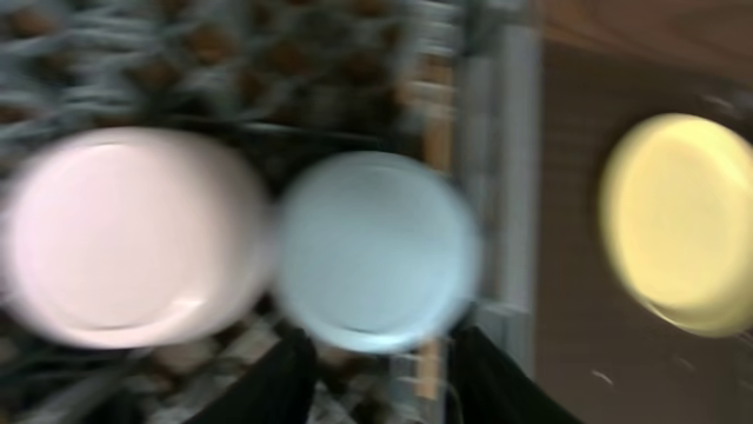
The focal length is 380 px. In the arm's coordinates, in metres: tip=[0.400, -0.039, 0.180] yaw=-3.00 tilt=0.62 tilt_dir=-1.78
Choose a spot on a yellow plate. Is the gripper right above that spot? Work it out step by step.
Yellow plate: at (675, 201)
Spot straight below the gripper: (332, 305)
Gap right in the image ≈ 0.325 m
Gap up in the image ≈ 0.076 m
Image right, in the arm's axes = (cos(yaw), sin(yaw)) = (cos(-3.00), sin(-3.00)) = (-0.990, -0.141)
Image up, in the arm's axes = (-sin(yaw), cos(yaw)) = (0.141, -0.990)
Move = gap right * image right + gap up * image up = 0.325 * (-0.990, -0.141) + 0.076 * (0.141, -0.990) = (-0.311, -0.121) m
Target = tip + move = (0.400, -0.039) + (-0.311, -0.121) = (0.089, -0.160) m
Distance to move = sqrt((-0.311)^2 + (-0.121)^2) = 0.334 m
Lined up (within 0.02 m)? 0.334 >= 0.02, so no
